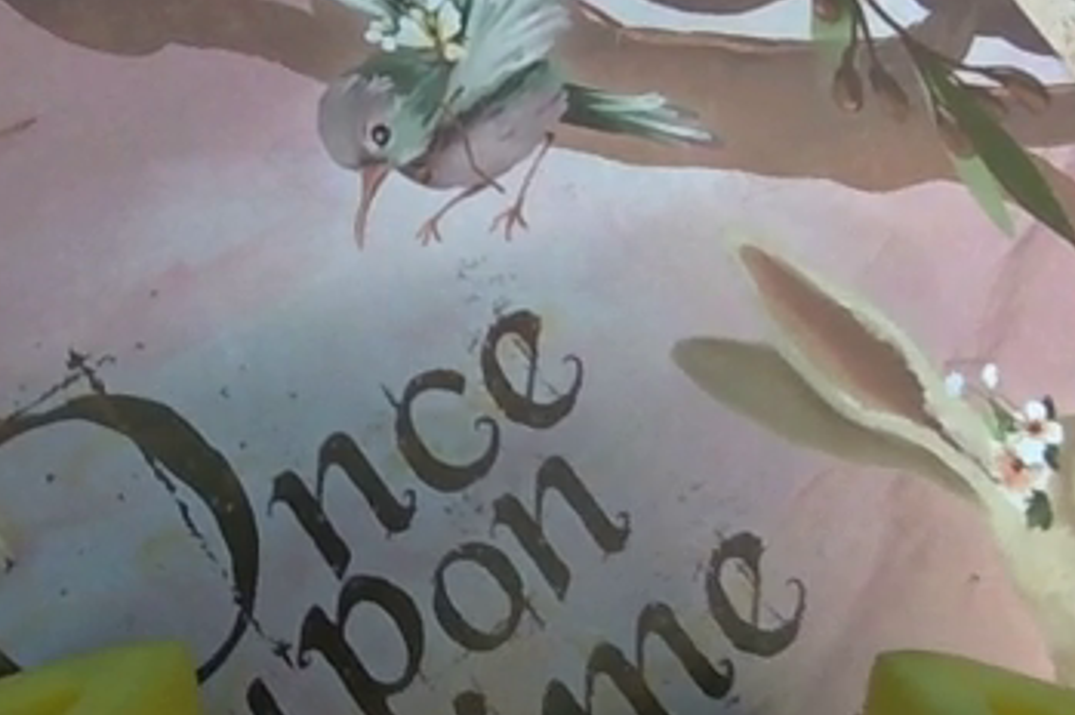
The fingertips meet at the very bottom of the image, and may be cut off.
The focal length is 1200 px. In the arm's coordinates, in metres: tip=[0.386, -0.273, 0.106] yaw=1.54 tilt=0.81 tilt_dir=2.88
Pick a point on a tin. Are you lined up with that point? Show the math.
Tin: at (454, 306)
Spot straight below the gripper: (506, 706)
Gap right in the picture ≈ -0.005 m
Gap up in the picture ≈ 0.034 m
Picture right, in the arm's axes = (cos(yaw), sin(yaw)) = (cos(1.54), sin(1.54)) = (0.031, 1.000)
Picture up, in the arm's axes = (-sin(yaw), cos(yaw)) = (-1.000, 0.031)
Move = gap right × picture right + gap up × picture up = -0.005 × (0.031, 1.000) + 0.034 × (-1.000, 0.031) = (-0.034, -0.004) m
Target = tip + move = (0.386, -0.273) + (-0.034, -0.004) = (0.352, -0.277) m
Length of the move = √((-0.034)² + (-0.004)²) = 0.034 m
Lined up (within 0.02 m)? 0.034 ≥ 0.02, so no
